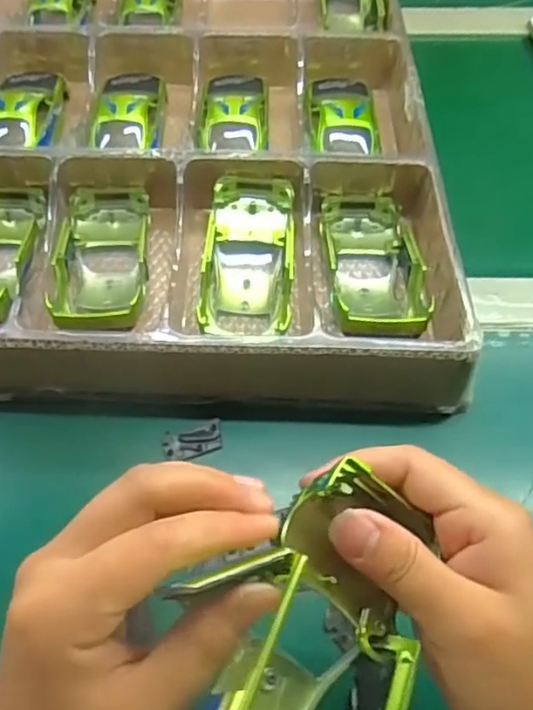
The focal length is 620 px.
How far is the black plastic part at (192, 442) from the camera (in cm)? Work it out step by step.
Endpoints: (163, 451), (221, 433)
Physical size ≈ 3.4 cm
Size in the image = sqrt((221 - 163)^2 + (451 - 433)^2) = 61 px
Depth = focal length * physical size / size in the image = 620 * 3.4 / 61 = 34.6 cm
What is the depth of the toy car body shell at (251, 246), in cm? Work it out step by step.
Endpoints: (255, 179), (241, 336)
Physical size ≈ 9.9 cm
Size in the image = sqrt((255 - 241)^2 + (336 - 179)^2) = 158 px
Depth = focal length * physical size / size in the image = 620 * 9.9 / 158 = 38.8 cm
